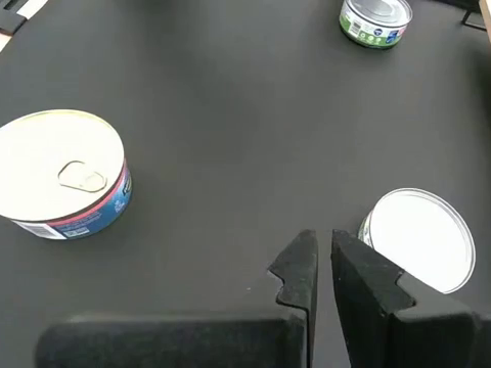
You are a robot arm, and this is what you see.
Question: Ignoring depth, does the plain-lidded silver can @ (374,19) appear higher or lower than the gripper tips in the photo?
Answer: The plain-lidded silver can @ (374,19) is higher in the photo.

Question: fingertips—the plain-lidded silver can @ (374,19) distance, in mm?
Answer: Close to 358 mm.

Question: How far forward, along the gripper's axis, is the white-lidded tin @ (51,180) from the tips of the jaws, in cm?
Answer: About 10.1 cm, forward only.

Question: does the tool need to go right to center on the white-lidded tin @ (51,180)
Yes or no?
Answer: no

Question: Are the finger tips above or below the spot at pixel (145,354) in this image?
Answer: In the image, the finger tips are above the spot at pixel (145,354).

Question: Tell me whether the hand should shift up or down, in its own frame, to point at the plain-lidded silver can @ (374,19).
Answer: You'd move up.

